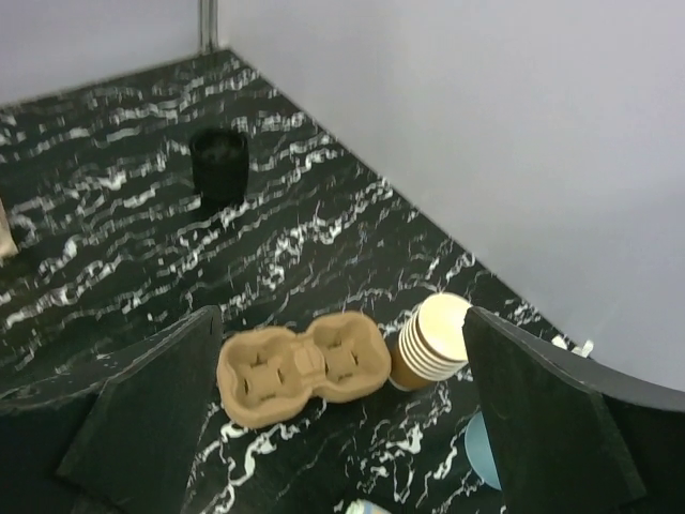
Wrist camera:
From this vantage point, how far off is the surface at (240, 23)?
88.9 cm
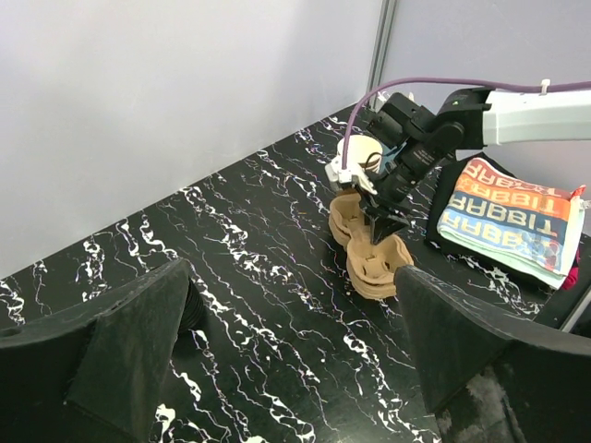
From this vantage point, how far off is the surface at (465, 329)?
9.0 cm
